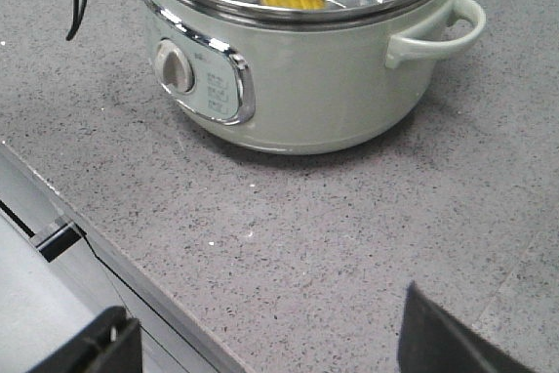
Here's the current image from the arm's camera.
Q1. Please estimate how far the knob lies ahead of the gripper tips along its pointing axis. (in cm)
A1. The approach-axis offset between the TCP and the knob is 25.9 cm.

Q2. Camera view: the knob left or right of the gripper?
A2. From the hand's current position, the knob is to the left.

Q3. Lateral offset, tool tip to the pot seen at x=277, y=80 (cm)?
A3. The arm's lateral step to align the jaws with the pot is 0.8 cm right.

Q4. Along the approach axis only, how far from the fingertips to the pot (cm)?
A4. The axial distance from the jaws to the pot is 23.2 cm.

